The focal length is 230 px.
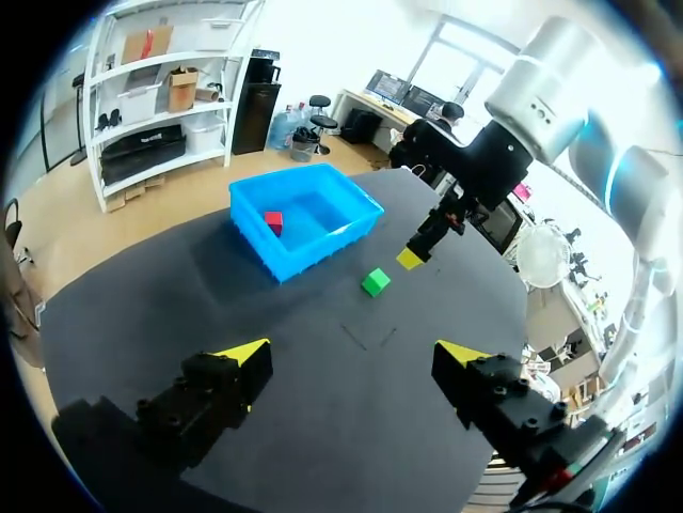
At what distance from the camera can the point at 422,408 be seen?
26.5 cm

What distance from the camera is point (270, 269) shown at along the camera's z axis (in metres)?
0.313

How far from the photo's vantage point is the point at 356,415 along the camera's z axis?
0.759ft

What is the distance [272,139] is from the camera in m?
1.861

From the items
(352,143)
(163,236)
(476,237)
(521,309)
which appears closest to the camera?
(163,236)

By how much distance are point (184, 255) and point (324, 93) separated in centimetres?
250.8

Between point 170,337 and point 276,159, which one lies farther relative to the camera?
point 276,159

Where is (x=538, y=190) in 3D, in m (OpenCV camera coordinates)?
(2.401, -0.908, 2.039)

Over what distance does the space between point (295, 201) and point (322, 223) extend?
0.248 ft

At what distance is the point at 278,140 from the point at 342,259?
6.567ft

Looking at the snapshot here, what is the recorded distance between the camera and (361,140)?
279.1cm

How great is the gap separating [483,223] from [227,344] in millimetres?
1723

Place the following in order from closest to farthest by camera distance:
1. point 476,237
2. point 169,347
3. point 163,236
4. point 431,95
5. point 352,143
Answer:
point 169,347 → point 163,236 → point 476,237 → point 431,95 → point 352,143

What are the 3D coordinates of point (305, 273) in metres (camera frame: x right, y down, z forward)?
(-0.071, 0.018, 0.341)

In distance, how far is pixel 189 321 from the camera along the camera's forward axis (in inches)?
8.74

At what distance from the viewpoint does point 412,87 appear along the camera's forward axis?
7.057ft

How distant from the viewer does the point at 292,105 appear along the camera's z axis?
180.8cm

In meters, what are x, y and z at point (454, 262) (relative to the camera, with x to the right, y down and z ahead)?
(0.262, 0.002, 0.534)

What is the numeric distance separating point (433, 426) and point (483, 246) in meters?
0.632

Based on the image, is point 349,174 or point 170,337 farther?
point 349,174

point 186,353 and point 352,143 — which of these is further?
point 352,143

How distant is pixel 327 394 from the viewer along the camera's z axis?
23.6cm

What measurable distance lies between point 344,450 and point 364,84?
3.222 m
